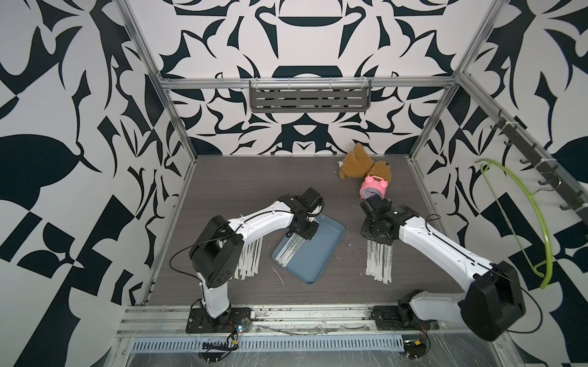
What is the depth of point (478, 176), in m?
0.843
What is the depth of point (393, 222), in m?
0.580
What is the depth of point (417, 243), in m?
0.542
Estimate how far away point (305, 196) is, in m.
0.715
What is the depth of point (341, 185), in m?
1.104
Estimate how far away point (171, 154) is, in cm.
107.4
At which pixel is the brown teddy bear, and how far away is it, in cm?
(358, 163), 107.6 cm
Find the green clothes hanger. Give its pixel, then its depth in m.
(481, 162), 0.816 m
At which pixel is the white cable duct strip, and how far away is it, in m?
(239, 344), 0.719 m
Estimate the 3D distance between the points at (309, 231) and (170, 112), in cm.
79.7
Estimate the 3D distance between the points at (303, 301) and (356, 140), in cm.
80.7
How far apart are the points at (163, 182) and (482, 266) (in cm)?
109.2
